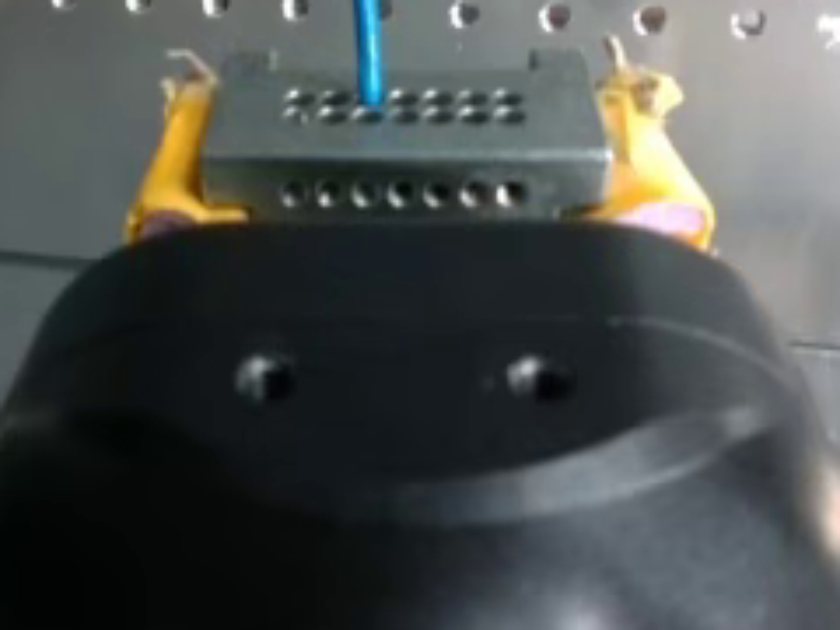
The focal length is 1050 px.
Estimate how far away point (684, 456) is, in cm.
7.4
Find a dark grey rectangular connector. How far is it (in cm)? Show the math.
Position in the image: (484, 141)
Edges: (207, 137), (603, 132)
Apparent size = sqrt((603 - 207)**2 + (137 - 132)**2) = 396 px
Physical size ~ 4.7 cm
Depth = focal length * physical size / apparent size = 1050 * 4.7 / 396 = 12.5 cm
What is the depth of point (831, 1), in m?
0.217
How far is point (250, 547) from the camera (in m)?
0.069
